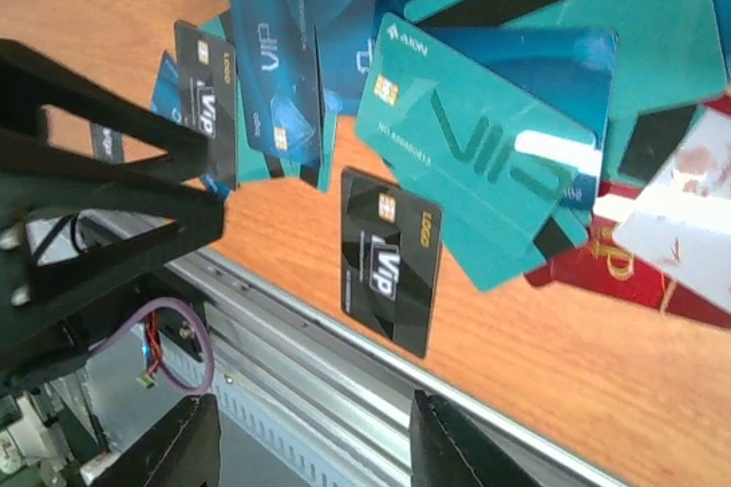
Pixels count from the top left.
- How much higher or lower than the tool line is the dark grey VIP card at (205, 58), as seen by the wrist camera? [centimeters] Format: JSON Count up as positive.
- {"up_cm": 3.5}
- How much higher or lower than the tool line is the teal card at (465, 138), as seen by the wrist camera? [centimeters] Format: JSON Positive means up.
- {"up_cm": 2.3}
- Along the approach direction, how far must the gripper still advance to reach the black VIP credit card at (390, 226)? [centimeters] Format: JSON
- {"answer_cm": 14.0}
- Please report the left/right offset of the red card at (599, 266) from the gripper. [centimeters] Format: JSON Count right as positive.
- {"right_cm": 9.3}
